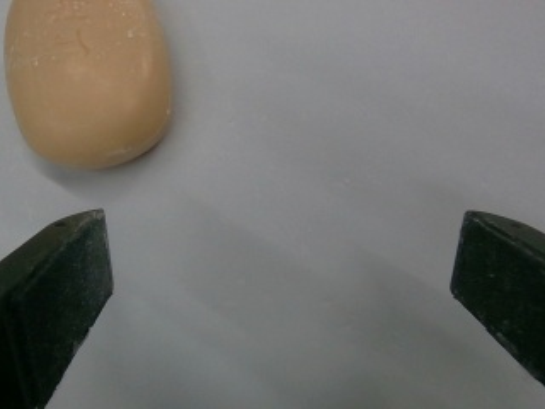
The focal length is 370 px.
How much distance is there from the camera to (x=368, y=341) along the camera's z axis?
11.5 cm

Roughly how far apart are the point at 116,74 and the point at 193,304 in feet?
0.259

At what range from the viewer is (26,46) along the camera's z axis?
119 mm

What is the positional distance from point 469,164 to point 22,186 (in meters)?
0.163

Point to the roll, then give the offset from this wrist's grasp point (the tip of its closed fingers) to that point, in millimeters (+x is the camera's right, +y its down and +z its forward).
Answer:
[91, 80], offset (-61, -48, 3)

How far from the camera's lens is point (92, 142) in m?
0.116

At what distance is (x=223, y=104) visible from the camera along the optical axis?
0.469 feet

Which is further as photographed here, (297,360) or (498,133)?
(498,133)

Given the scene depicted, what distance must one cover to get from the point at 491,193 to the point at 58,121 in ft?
0.481

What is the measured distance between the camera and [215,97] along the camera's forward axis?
0.144 meters

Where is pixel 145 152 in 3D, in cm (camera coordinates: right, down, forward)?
(-4.8, -1.9, 13.6)

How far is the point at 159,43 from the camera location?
0.129 meters

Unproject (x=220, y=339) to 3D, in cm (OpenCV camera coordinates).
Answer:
(-1.6, 4.2, 11.5)

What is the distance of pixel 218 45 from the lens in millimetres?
153

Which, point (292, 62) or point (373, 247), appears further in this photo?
point (292, 62)

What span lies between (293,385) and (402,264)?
0.051 m

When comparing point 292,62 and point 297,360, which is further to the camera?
point 292,62

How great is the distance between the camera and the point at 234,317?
117mm
